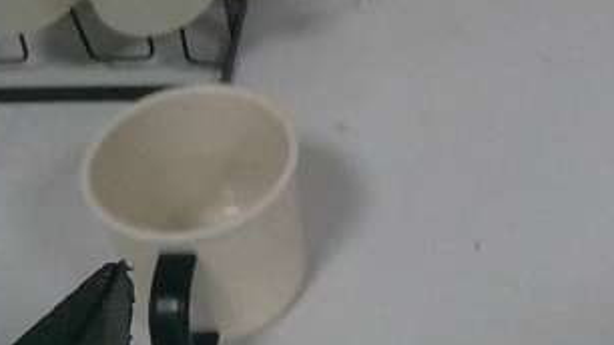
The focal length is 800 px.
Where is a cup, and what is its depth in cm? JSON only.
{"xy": [191, 173], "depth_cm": 41.7}
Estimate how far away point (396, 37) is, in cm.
55.0
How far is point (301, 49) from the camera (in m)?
0.543
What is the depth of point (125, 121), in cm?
37.1
